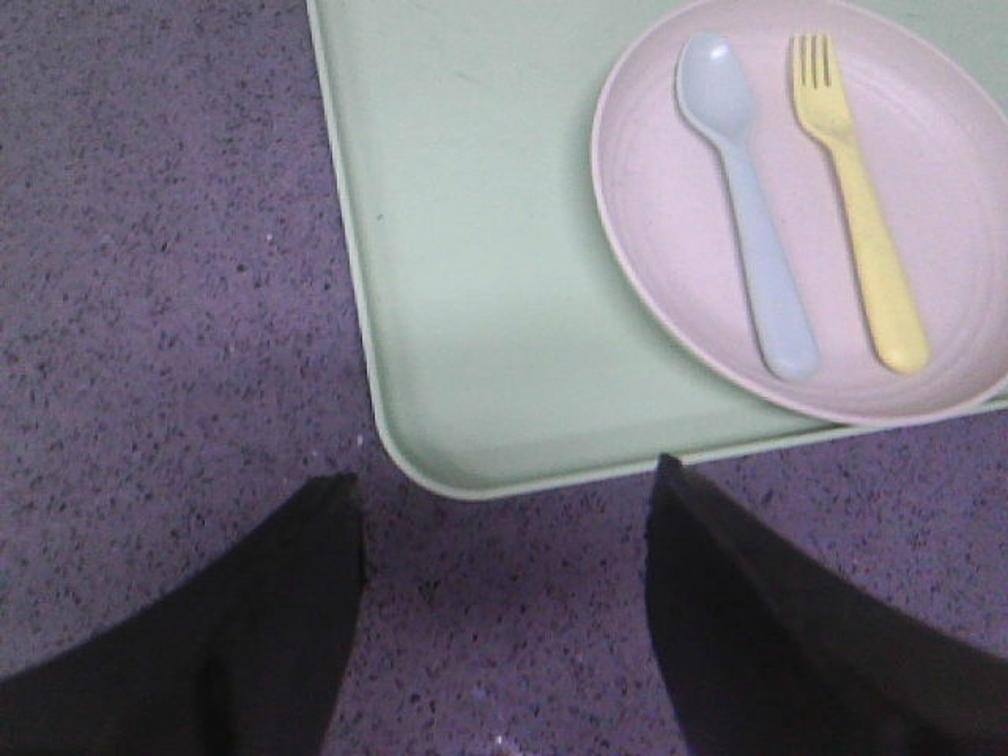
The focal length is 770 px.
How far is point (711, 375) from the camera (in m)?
0.301
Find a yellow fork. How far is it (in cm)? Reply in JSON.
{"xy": [901, 347], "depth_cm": 30.8}
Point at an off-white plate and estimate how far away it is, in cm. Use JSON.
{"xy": [933, 133], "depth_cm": 35.0}
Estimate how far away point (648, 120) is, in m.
0.331
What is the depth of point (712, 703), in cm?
9.0
